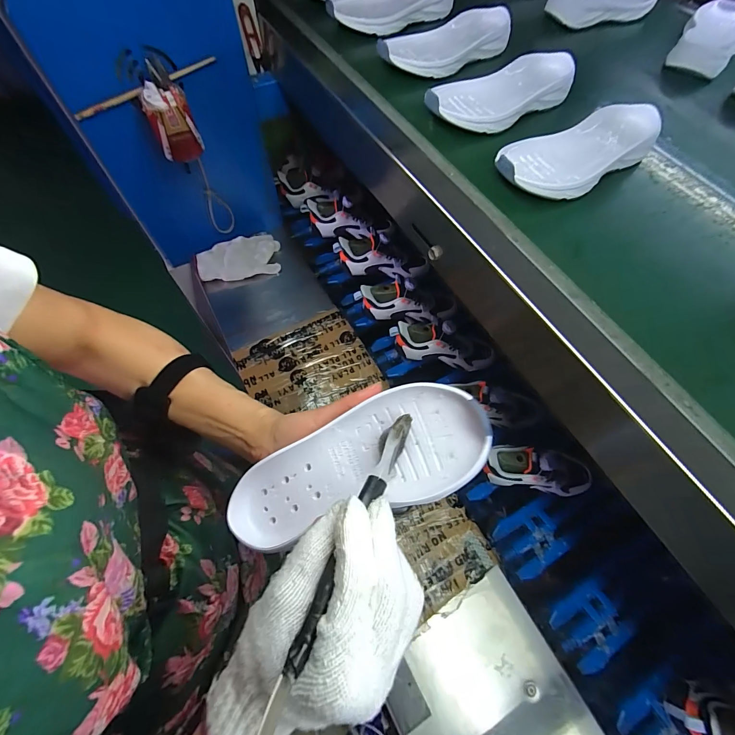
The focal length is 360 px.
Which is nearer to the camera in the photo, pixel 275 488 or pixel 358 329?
pixel 275 488

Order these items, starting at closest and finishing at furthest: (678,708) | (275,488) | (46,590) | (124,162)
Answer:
1. (46,590)
2. (275,488)
3. (678,708)
4. (124,162)

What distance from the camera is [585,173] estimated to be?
39.6 centimetres

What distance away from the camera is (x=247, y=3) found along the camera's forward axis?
0.561 metres

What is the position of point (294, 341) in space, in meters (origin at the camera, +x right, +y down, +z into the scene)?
(-0.148, -0.053, 0.735)

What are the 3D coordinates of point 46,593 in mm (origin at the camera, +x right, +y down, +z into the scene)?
(-152, 107, 171)

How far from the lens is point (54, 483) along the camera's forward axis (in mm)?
185

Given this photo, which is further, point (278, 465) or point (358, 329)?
point (358, 329)

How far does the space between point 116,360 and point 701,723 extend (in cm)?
81.6

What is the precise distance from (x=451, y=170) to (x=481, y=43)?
254 millimetres

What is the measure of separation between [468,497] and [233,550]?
0.420 m

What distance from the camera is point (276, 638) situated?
0.196 metres

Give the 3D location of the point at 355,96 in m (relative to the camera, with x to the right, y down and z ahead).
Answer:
(-0.016, -0.364, 0.484)

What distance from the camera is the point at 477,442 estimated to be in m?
0.248

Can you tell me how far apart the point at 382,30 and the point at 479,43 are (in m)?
0.146

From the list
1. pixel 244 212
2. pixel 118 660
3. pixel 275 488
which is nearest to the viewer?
pixel 118 660

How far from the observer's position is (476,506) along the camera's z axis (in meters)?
0.825

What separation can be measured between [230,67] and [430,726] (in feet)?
3.294

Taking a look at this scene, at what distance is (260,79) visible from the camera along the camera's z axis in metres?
0.643

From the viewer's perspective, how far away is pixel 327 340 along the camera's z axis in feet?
2.426

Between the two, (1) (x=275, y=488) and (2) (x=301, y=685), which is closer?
(2) (x=301, y=685)

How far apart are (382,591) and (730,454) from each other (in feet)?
0.946

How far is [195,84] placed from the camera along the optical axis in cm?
59.0
